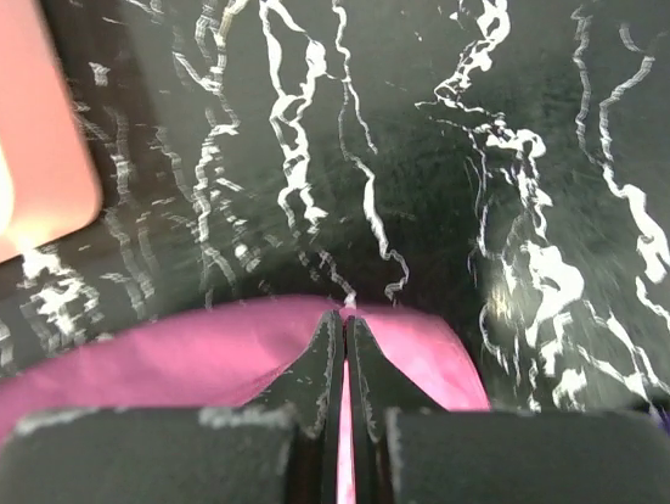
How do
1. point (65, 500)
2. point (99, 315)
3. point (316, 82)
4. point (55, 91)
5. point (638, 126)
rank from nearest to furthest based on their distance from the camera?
point (65, 500) < point (638, 126) < point (316, 82) < point (55, 91) < point (99, 315)

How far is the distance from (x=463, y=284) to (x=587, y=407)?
100mm

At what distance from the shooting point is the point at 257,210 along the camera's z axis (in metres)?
0.32

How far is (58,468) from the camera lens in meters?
0.03

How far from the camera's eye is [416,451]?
32 millimetres

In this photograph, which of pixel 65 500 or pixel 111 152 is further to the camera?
pixel 111 152

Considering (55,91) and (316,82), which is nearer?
(316,82)

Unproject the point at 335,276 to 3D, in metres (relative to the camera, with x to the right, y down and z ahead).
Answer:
(0.000, 0.016, 0.303)

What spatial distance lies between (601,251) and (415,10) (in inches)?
6.89

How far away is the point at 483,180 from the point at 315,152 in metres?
0.10

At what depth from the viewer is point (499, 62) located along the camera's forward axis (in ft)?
0.88

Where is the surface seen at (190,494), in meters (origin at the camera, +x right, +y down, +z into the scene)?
(-0.009, 0.016, 0.030)

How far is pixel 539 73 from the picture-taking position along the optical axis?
26.3 cm

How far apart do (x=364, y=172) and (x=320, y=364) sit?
0.682ft

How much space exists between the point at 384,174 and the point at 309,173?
4.8 cm

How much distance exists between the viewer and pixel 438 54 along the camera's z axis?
0.911ft

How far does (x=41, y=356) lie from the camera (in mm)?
372

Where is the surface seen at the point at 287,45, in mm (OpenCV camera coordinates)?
(-30, -129, 303)

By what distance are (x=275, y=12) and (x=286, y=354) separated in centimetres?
21.4

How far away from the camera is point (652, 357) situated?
256 mm

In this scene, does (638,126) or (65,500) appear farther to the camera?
(638,126)

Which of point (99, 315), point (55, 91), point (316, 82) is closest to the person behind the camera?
point (316, 82)

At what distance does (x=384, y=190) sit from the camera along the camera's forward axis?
291 mm
